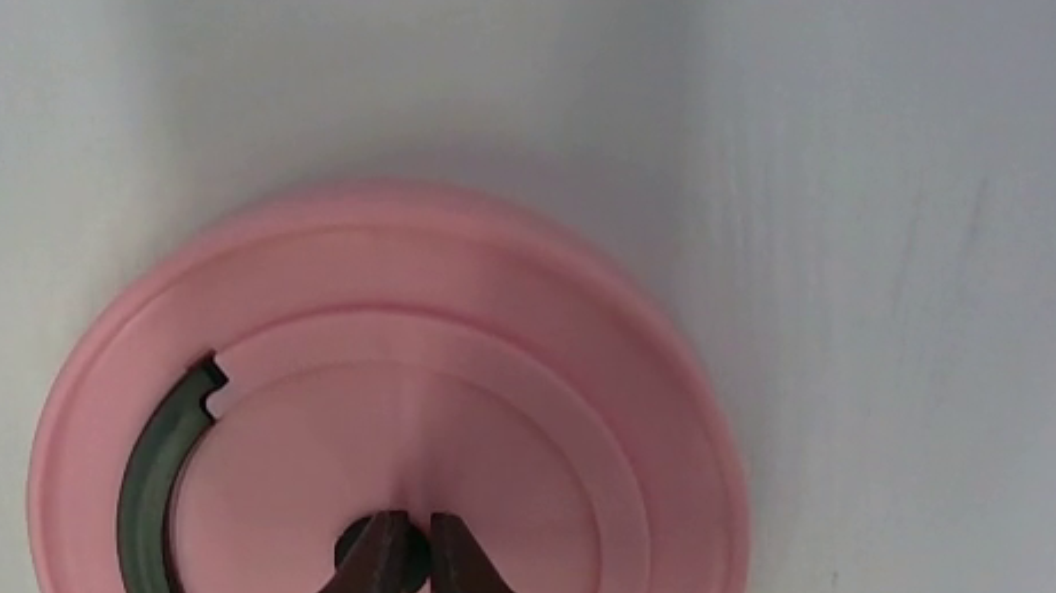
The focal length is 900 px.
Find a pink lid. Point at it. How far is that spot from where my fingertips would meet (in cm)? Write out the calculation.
Where the fingertips would meet: pixel (415, 534), depth ≈ 14.9 cm
Pink lid: pixel (424, 351), depth ≈ 14.2 cm
Ahead = object depth − fingertip depth = 14.2 − 14.9 = -0.7 cm
Right of the fingertips ≈ 0.2 cm
Down from the fingertips ≈ -3.0 cm
Total distance = √(ahead² + right² + down²) = √((-0.7)² + 0.2² + (-3.0)²) = 3.1 cm
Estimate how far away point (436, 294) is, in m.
0.14
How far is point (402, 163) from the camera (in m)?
0.14
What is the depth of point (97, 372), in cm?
14.7
